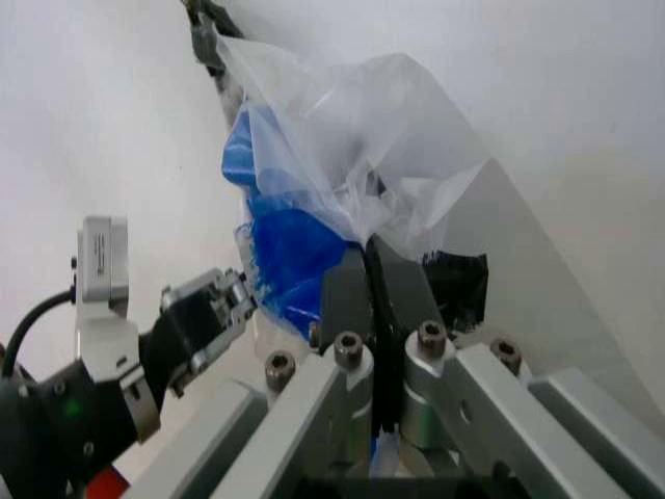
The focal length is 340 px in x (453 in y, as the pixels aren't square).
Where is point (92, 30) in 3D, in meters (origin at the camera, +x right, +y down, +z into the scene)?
(-0.237, -0.168, 0.337)

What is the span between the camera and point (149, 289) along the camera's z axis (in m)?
0.49

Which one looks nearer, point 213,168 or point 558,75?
point 558,75

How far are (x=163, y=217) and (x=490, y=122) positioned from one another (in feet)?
1.21

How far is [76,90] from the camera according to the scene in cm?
37.6

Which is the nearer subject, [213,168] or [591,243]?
[591,243]

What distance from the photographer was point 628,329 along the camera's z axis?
1.002 ft

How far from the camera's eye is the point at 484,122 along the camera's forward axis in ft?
0.88

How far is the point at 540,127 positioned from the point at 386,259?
0.707ft

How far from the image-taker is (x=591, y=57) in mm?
233

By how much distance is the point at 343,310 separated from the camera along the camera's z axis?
10.2 cm

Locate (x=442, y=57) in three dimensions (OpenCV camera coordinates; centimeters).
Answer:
(8.8, -11.3, 26.0)

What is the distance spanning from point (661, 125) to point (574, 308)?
0.429 ft

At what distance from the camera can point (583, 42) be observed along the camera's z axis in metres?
0.23

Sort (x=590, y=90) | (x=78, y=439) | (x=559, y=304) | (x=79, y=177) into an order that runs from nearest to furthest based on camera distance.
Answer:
(x=78, y=439), (x=590, y=90), (x=559, y=304), (x=79, y=177)

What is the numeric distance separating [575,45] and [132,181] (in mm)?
448

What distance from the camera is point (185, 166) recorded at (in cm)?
37.5

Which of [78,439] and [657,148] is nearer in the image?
[78,439]

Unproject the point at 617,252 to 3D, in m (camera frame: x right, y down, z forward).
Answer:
(0.244, 0.000, 0.281)

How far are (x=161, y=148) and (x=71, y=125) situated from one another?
12.6cm

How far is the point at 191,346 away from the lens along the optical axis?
20.1cm

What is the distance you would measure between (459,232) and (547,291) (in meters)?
0.09

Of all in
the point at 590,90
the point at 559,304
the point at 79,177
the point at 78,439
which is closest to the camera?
the point at 78,439
